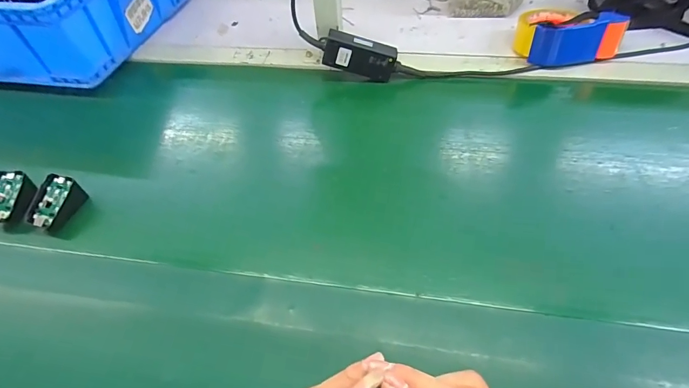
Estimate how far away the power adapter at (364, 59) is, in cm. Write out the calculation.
Edges: (324, 46), (395, 67)
Physical size ≈ 11.9 cm
Size in pixels = sqrt((395 - 324)^2 + (67 - 46)^2) = 74 px
Focal length ≈ 380 px
Depth = focal length * physical size / size in pixels = 380 * 11.9 / 74 = 61.1 cm
